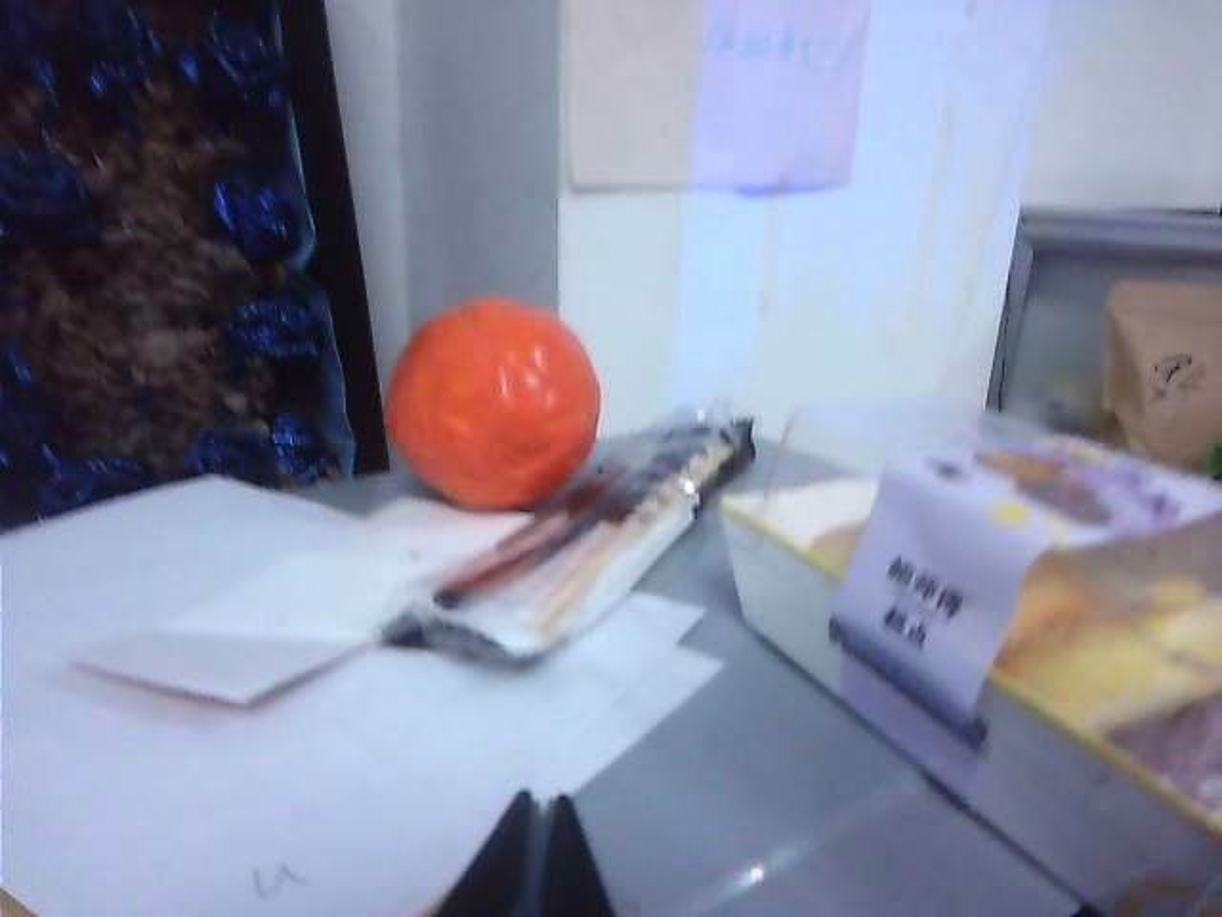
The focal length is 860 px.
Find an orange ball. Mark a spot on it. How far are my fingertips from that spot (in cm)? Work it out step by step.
Where the fingertips would meet: pixel (542, 808), depth ~ 9.5 cm
Orange ball: pixel (493, 386), depth ~ 28.5 cm
Ahead = object depth - fingertip depth = 28.5 - 9.5 = 19.0 cm
Right of the fingertips ~ -3.5 cm
Down from the fingertips ~ -6.2 cm
Distance = sqrt(ahead**2 + right**2 + down**2) = sqrt(19.0**2 + (-3.5)**2 + (-6.2)**2) = 20.3 cm
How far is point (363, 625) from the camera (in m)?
0.224
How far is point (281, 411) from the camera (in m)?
0.485
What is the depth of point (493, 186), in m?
0.569
